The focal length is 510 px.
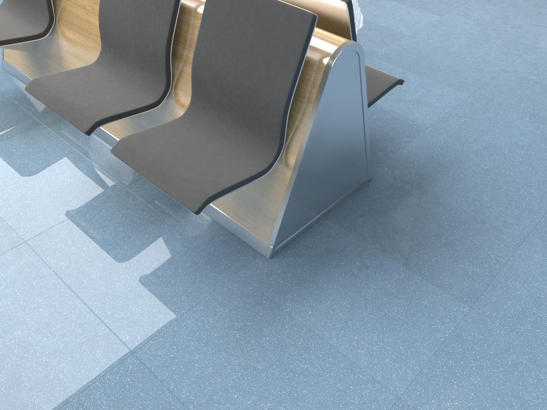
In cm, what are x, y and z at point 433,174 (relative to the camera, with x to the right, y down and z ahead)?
(79, -15, 251)

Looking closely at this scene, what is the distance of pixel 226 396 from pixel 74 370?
0.51m

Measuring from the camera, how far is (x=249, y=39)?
1.82 m

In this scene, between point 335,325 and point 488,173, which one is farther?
point 488,173

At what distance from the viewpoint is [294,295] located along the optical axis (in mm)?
1921

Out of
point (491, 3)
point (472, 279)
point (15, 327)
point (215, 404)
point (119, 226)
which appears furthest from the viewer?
point (491, 3)

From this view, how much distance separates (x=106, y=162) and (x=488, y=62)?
2.56 metres

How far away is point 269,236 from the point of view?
2029 millimetres

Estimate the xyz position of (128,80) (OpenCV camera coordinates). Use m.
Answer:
(-0.66, -0.56, 2.30)

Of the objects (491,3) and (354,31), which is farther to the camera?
(491,3)

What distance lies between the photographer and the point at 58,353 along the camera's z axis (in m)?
1.70

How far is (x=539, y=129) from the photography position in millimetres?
2852

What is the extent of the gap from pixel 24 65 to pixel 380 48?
2289 millimetres

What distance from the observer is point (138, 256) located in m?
2.04

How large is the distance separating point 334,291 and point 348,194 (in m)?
0.56

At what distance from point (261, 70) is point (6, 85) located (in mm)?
1950

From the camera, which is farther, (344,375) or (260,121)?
(260,121)

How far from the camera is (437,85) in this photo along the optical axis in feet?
10.4

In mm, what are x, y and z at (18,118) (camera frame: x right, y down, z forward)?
(-1378, -465, 2738)

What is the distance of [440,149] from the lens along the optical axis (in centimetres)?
267

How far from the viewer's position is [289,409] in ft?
5.21

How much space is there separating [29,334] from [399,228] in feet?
4.95

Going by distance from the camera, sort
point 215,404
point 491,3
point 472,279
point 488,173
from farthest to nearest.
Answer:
point 491,3
point 488,173
point 472,279
point 215,404
